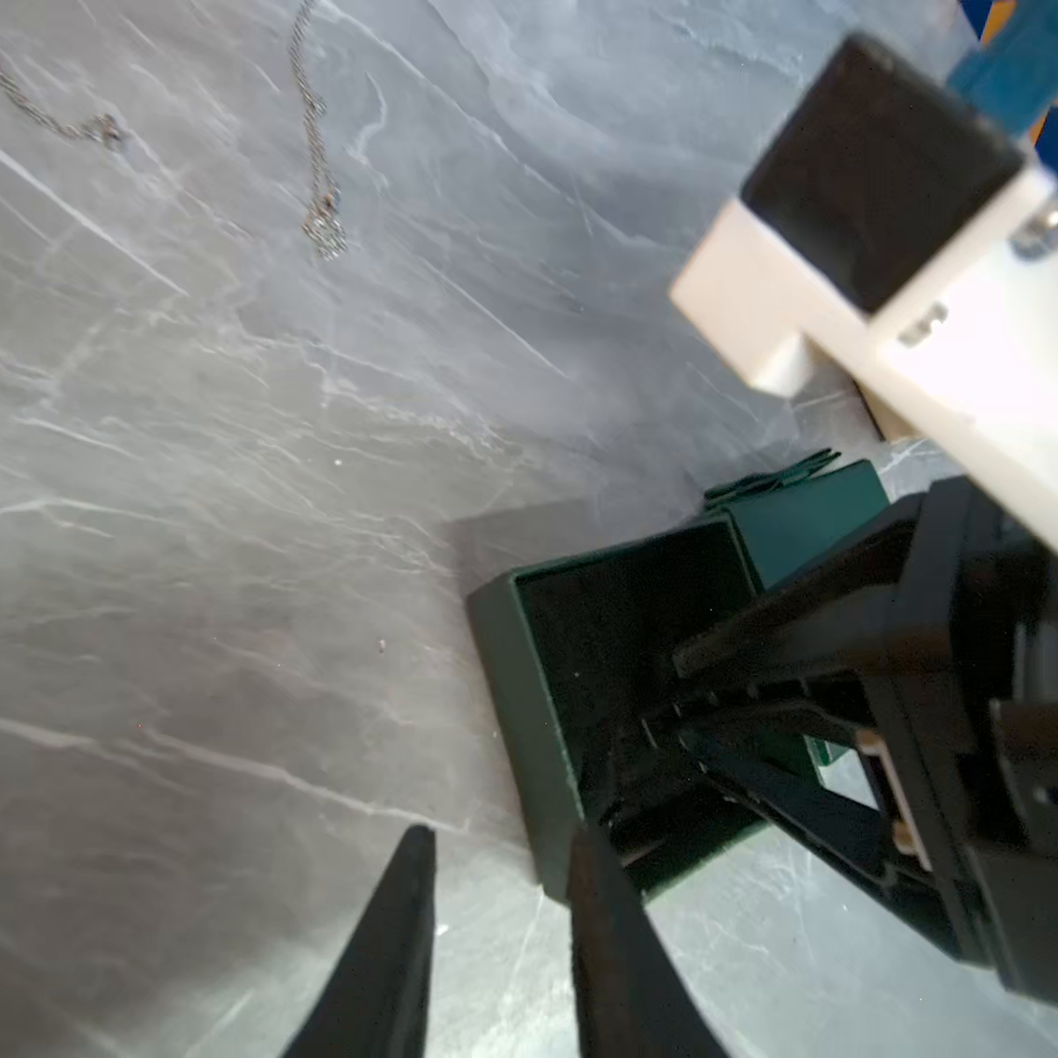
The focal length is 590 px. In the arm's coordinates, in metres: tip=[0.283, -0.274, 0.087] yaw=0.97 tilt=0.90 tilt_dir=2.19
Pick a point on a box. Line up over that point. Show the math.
Box: at (502, 658)
Going straight down, the gripper lands at: (398, 816)
Error right in the picture ~ 0.024 m
Error up in the picture ~ 0.038 m
Picture right, in the arm's axes = (cos(yaw), sin(yaw)) = (cos(0.97), sin(0.97)) = (0.565, 0.825)
Picture up, in the arm's axes = (-sin(yaw), cos(yaw)) = (-0.825, 0.565)
Move = error right * picture right + error up * picture up = 0.024 * (0.565, 0.825) + 0.038 * (-0.825, 0.565) = (-0.018, 0.041) m
Goal = tip + move = (0.283, -0.274) + (-0.018, 0.041) = (0.265, -0.233) m
Length of the move = sqrt((-0.018)**2 + 0.041**2) = 0.045 m
Already lined up (within 0.02 m)? 0.045 >= 0.02, so no
